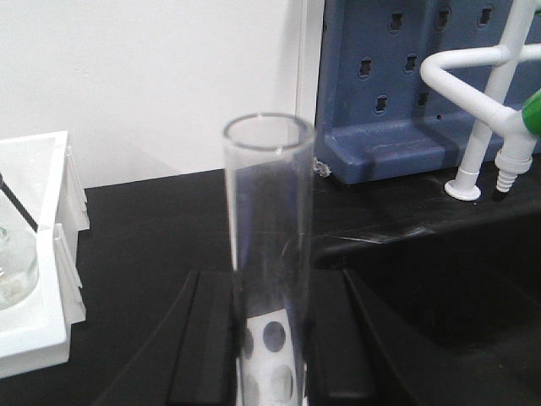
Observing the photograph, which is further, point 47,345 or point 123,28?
point 123,28

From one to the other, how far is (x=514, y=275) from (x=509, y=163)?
34.5 cm

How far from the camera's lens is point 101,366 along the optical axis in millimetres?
356

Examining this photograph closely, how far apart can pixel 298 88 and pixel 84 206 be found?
31.6 centimetres

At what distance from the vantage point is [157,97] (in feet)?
1.769

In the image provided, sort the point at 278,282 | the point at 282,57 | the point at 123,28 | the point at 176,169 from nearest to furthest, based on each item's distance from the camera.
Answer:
the point at 278,282 < the point at 123,28 < the point at 282,57 < the point at 176,169

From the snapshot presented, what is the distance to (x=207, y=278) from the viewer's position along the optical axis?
0.107 meters

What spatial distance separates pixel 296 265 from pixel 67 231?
1.245 ft

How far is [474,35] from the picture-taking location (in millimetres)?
588

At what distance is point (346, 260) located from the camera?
48.7 cm

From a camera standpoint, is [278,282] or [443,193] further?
[443,193]

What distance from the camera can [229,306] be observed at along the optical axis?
0.316ft

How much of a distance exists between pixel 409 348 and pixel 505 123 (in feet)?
0.977

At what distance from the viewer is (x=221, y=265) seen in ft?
1.494

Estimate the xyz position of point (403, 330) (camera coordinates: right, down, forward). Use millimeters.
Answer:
(26, 27, 83)

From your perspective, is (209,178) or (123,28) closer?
(123,28)

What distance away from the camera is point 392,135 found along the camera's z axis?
60.6 cm

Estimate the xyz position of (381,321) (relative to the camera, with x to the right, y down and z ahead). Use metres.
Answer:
(0.023, 0.027, 0.086)

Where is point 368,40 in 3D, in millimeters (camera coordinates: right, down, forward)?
(126, -196, 547)

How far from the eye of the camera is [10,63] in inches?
18.48

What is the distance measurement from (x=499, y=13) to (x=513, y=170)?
36.2 centimetres

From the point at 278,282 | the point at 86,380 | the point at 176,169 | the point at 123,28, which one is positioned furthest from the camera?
the point at 176,169

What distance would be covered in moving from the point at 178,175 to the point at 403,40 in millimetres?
361
